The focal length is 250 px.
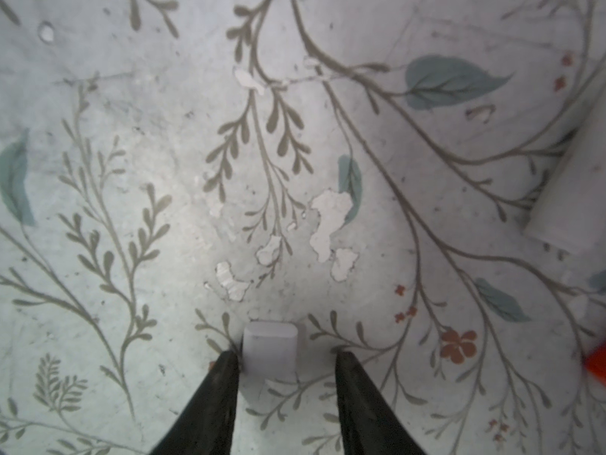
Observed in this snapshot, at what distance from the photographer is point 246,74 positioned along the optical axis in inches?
2.86

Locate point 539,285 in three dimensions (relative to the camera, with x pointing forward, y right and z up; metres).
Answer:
(0.100, 0.087, -0.020)

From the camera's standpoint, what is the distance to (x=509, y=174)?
8.8 centimetres

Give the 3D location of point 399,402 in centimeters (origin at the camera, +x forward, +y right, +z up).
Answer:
(10.9, 3.9, -6.7)

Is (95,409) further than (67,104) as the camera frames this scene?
Yes

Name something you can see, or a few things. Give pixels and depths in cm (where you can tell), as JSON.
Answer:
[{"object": "white cover", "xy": [270, 348], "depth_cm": 9.2}, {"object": "desk", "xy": [103, 118], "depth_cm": 7.2}, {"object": "white usb drive", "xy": [595, 165]}]

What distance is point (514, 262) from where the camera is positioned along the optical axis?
0.316 feet

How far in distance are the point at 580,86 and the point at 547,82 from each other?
1.1 centimetres

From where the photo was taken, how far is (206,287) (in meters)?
0.089

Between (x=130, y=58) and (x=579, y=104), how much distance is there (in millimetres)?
136

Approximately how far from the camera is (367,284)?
94mm

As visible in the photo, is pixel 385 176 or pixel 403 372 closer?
pixel 385 176

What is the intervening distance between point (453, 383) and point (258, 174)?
110 millimetres

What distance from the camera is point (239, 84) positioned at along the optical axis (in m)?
0.073

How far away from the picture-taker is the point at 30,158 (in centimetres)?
7.3

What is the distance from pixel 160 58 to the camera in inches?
2.74

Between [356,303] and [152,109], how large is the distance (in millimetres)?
90
